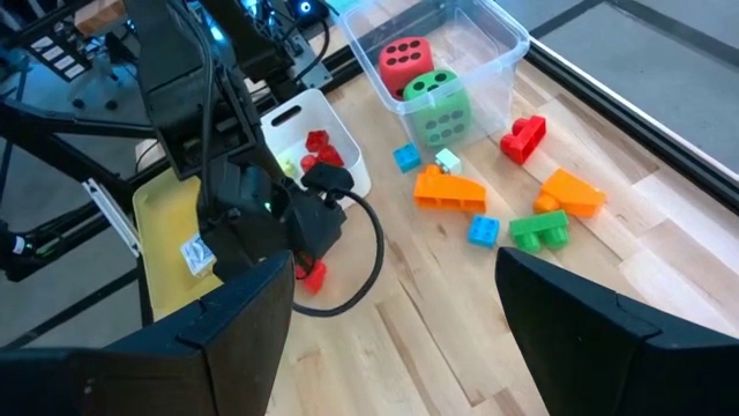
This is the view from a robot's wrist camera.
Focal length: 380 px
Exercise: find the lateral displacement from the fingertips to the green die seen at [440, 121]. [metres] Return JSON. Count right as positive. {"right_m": 0.086}
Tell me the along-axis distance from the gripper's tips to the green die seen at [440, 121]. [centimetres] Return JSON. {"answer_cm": 40.8}
